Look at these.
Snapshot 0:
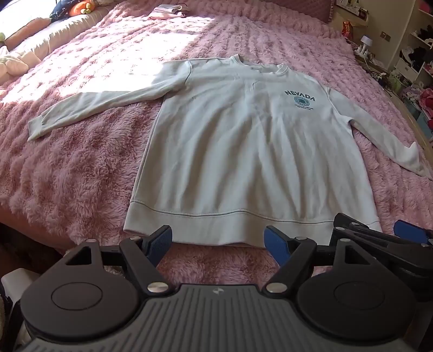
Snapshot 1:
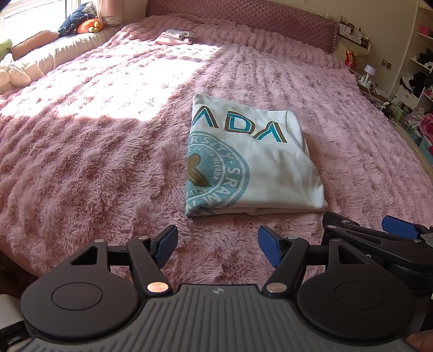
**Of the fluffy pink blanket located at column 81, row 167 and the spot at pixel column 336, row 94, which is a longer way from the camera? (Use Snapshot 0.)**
That's the spot at pixel column 336, row 94.

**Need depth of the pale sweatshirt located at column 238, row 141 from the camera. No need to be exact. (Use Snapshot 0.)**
The camera is 0.40m from the pale sweatshirt located at column 238, row 141.

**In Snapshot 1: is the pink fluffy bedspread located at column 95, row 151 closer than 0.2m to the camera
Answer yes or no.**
no

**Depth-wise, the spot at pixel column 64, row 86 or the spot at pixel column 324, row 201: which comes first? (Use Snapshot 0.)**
The spot at pixel column 324, row 201 is nearer the lens.

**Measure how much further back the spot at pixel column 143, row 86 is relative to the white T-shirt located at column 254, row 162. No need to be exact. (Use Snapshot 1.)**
About 0.23m.

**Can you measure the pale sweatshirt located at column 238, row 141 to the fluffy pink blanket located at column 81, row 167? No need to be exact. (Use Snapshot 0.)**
It's about 0.32m.

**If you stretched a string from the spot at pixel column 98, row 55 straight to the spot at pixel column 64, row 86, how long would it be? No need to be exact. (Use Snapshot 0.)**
The distance is about 0.24m.

